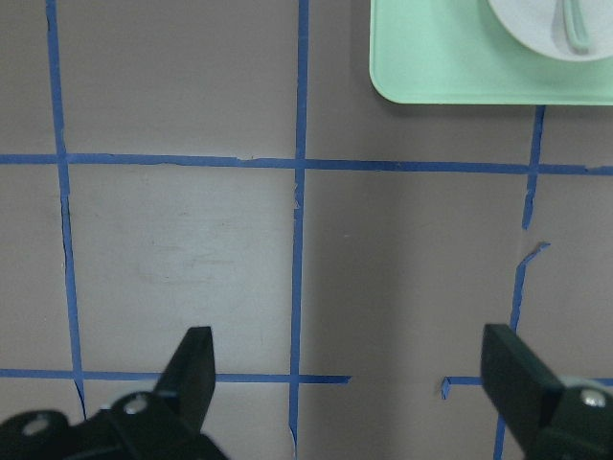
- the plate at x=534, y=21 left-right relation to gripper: right
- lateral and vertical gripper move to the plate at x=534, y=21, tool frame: right: 7 in and up: 7 in
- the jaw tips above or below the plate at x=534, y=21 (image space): below
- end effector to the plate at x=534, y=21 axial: 12 in
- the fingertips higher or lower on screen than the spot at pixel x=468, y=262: lower
